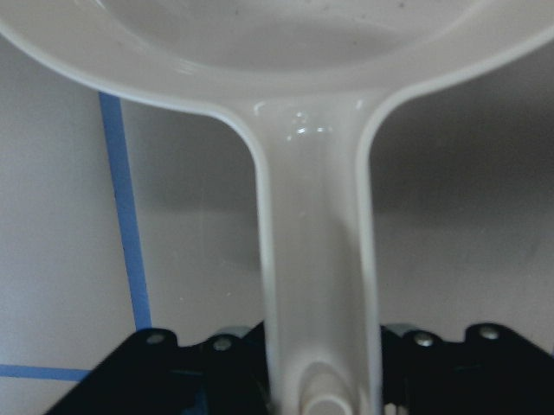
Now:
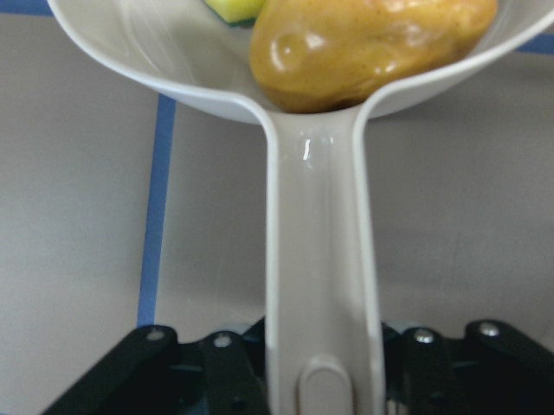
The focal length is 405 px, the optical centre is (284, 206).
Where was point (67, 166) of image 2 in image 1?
[10, 130]
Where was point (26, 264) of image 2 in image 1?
[1, 238]
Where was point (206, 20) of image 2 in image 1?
out of view
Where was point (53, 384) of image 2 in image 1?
[63, 340]
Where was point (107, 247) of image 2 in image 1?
[79, 212]
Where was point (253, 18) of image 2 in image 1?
out of view
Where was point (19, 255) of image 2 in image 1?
out of view
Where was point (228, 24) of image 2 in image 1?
out of view
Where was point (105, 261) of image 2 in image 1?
[81, 226]
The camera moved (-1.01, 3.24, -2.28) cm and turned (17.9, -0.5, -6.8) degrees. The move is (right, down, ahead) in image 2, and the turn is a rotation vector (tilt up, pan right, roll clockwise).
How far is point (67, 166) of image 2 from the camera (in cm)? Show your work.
Same point in image 1: (10, 130)
Lens distortion: small
With the camera's turn undone = (10, 130) rotated by (-17.9, 0.5, 6.8) degrees = (24, 226)
Shift in y = 226 - 166 = 60 px
Pixels from centre = 226 - 206 = 20 px
Depth = (focal length * move down - pixels from centre * move ahead) / shift = (405 * 3.24 - 20 * (-2.28)) / 60 = (1312.2 - (-45.6)) / 60 = 1357.8 / 60 = 22.6 cm
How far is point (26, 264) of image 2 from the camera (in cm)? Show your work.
Same point in image 1: (1, 238)
Lens distortion: small
With the camera's turn undone = (1, 238) rotated by (-17.9, 0.5, 6.8) degrees = (-21, 335)
Shift in y = 335 - 264 = 71 px
Pixels from centre = 335 - 206 = 129 px
Depth = (focal length * move down - pixels from centre * move ahead) / shift = (405 * 3.24 - 129 * (-2.28)) / 71 = (1312.2 - (-294.12)) / 71 = 1606.32 / 71 = 22.6 cm
